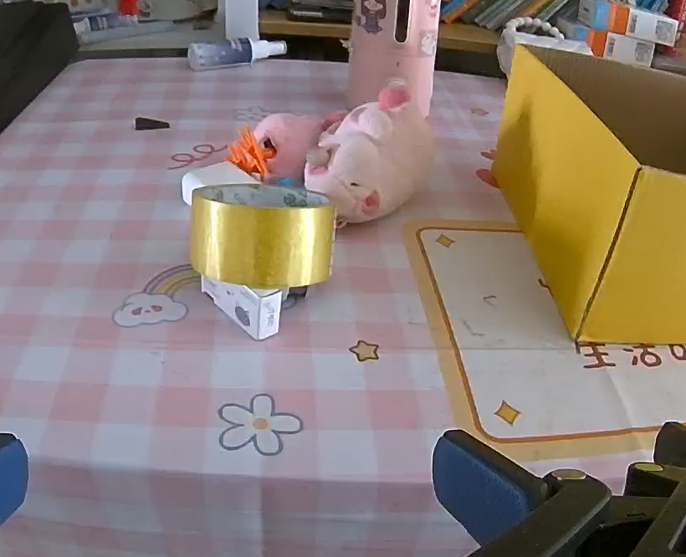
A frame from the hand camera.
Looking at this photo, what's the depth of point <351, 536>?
roughly 29.5 centimetres
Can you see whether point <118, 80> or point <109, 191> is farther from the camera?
point <118, 80>
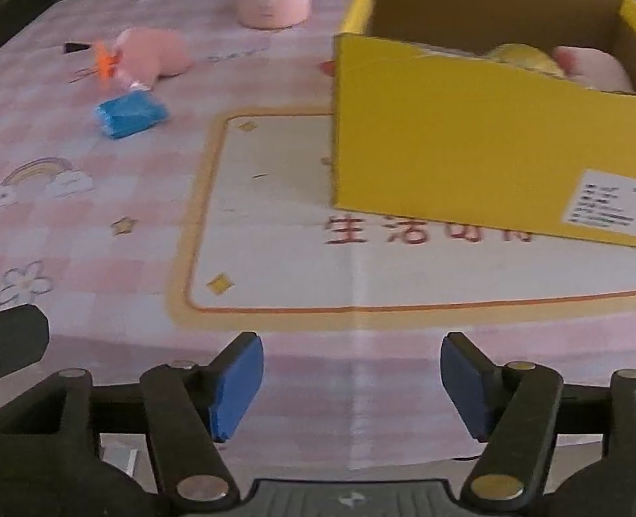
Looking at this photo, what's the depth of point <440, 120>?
roughly 25.4 centimetres
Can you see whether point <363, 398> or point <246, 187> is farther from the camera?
point <246, 187>
